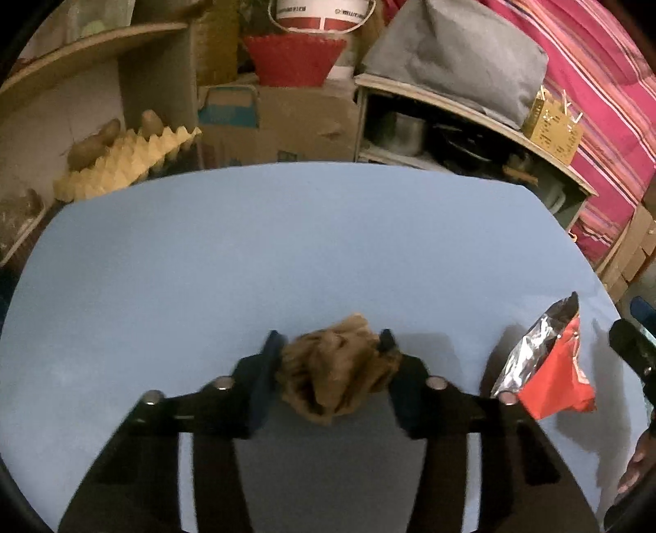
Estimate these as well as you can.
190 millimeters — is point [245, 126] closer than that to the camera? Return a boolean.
False
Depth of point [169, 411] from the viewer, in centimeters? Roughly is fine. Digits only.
6
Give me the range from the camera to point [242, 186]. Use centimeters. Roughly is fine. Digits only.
20
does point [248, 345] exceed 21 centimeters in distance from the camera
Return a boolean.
False
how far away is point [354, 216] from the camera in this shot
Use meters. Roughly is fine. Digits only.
0.19
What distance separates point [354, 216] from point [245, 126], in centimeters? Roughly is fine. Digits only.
42
